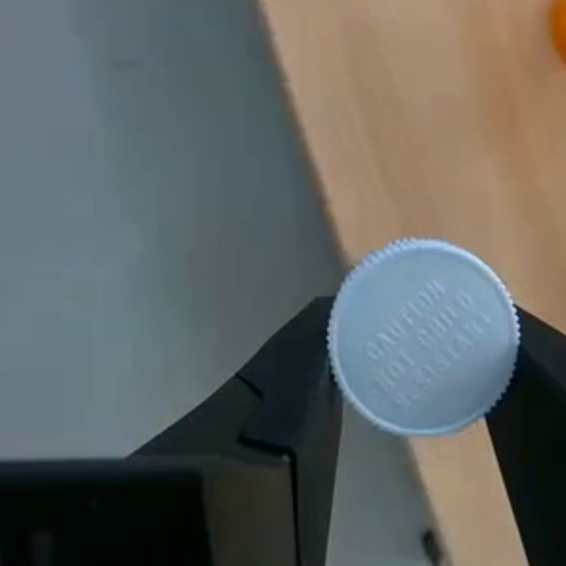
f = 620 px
1.2 cm: is the white cap at [421, 333] wider than that?
Yes.
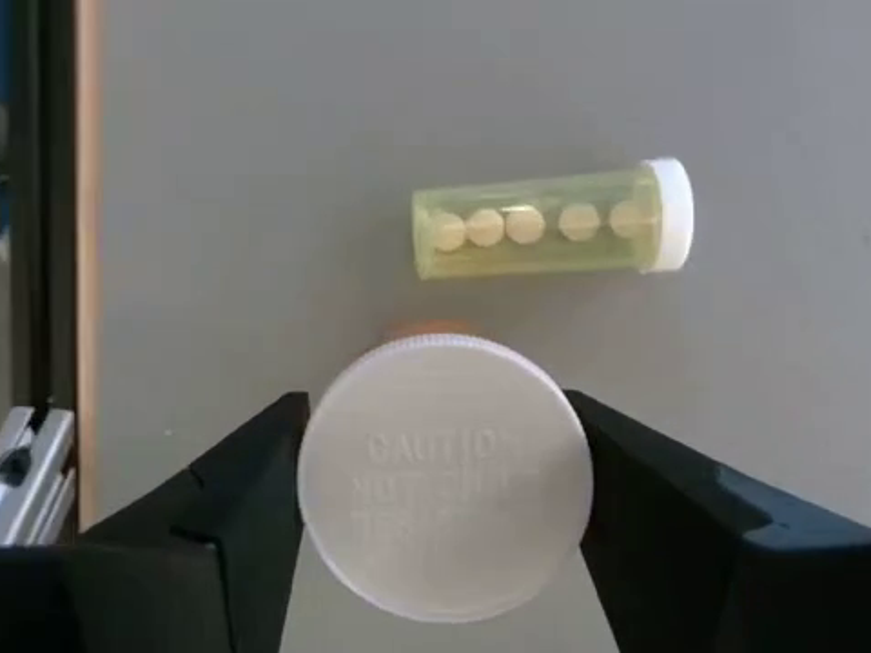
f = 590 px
1 cm: is the yellow-green bottle wider than that?
Yes.
